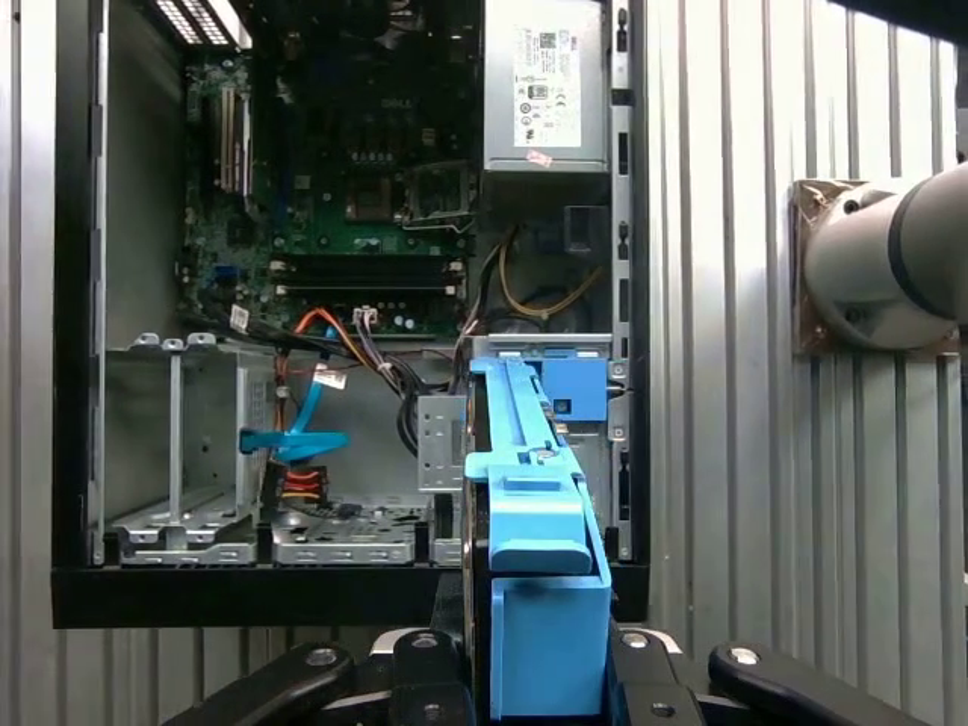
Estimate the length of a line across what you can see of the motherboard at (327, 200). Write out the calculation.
True size ≈ 20.6 cm
Opposite edges: (323, 304), (335, 42)
Size in pixels = sqrt((335 - 323)^2 + (304 - 42)^2) = 262 px
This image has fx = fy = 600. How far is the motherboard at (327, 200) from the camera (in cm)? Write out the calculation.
Depth = focal length * true size / size in pixels = 600 * 20.6 / 262 = 47.2 cm
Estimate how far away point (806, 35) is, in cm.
55.2
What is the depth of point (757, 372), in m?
0.545
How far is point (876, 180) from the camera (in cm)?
51.3
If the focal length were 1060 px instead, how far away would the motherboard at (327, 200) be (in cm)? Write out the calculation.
Depth = focal length * true size / size in pixels = 1060 * 20.6 / 262 = 83.3 cm
